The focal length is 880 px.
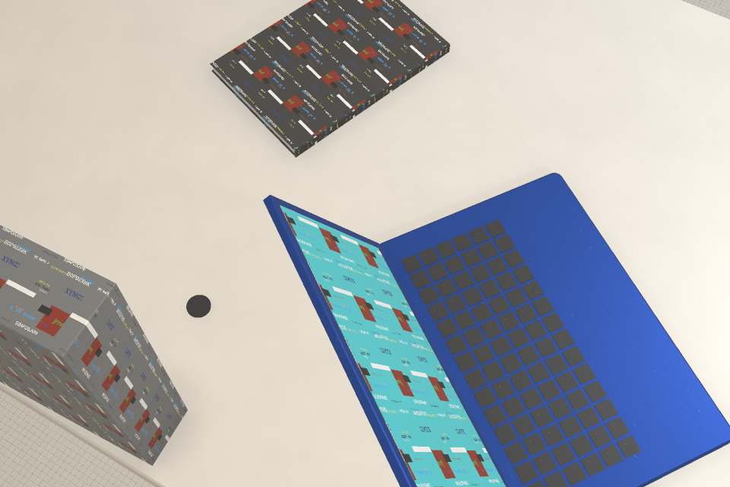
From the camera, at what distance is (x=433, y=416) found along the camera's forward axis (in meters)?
0.727

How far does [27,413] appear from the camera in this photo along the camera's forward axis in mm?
1450

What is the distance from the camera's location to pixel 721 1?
1.881 meters

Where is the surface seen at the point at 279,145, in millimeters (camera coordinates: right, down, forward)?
(-93, -106, 961)

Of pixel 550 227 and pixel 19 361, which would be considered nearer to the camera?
pixel 19 361

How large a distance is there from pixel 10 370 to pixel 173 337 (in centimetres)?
16.7

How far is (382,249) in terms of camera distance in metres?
0.888

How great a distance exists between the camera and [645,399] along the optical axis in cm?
81.5

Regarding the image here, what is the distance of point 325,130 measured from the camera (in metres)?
0.956

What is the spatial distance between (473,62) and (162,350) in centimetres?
47.6

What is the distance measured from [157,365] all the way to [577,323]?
398 millimetres

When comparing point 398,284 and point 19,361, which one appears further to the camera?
point 398,284

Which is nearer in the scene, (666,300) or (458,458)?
(458,458)

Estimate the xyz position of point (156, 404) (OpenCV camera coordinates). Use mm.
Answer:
(-175, 135, 740)

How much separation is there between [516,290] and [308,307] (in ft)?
0.673

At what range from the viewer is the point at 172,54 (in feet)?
3.348

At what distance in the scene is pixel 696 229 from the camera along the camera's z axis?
2.996 feet
